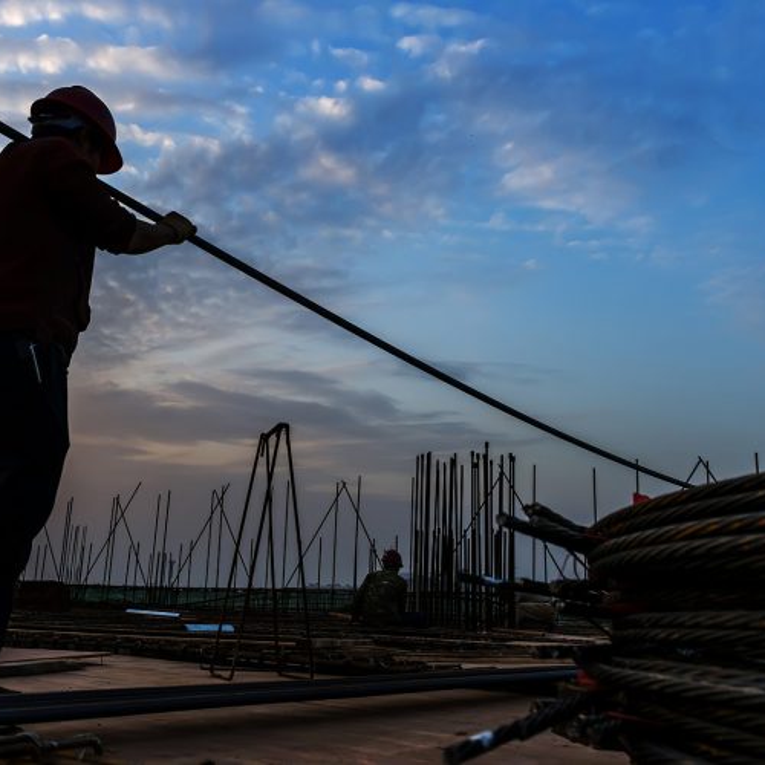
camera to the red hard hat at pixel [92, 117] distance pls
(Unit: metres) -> 3.306
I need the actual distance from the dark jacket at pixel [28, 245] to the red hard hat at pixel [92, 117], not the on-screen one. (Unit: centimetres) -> 52.8
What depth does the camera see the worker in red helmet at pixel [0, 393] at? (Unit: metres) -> 2.858
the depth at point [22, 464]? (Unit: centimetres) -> 281.6
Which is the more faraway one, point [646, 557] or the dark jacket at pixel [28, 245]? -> dark jacket at pixel [28, 245]
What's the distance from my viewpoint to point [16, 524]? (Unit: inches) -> 109.8
